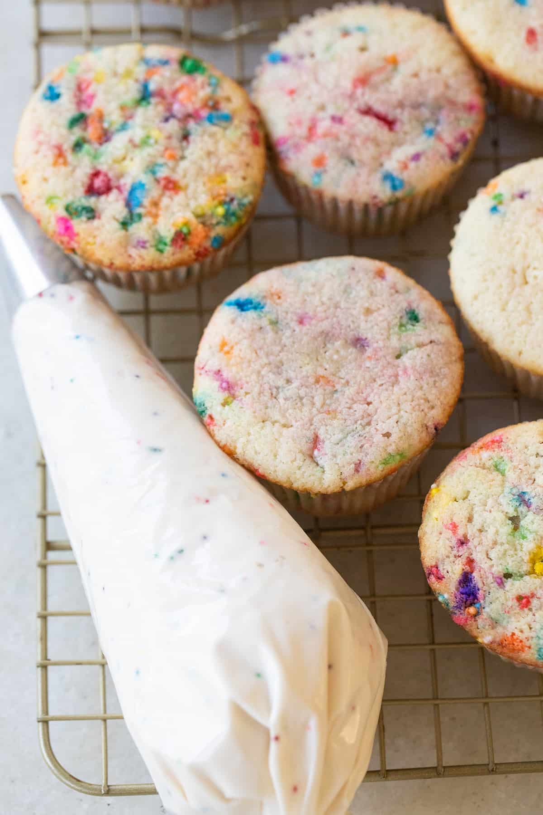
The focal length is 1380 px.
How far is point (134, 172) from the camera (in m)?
0.380
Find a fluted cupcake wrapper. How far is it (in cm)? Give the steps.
Pixel: (363, 213)
Edge pixels: (293, 206), (441, 199)
Size in pixels = sqrt((441 - 293)^2 + (206 - 199)^2) = 148 px
Actual size ≈ 4.2 cm
Depth = focal length * actual size / size in pixels = 1380 * 4.2 / 148 = 39.2 cm
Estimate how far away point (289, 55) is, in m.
0.401
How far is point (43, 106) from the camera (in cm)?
38.8
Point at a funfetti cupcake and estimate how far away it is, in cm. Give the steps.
Pixel: (328, 381)
Edge pixels: (194, 399), (462, 362)
Size in pixels = sqrt((462 - 194)^2 + (399 - 362)^2) = 271 px
Actual size ≈ 7.1 cm
Depth = focal length * actual size / size in pixels = 1380 * 7.1 / 271 = 36.2 cm
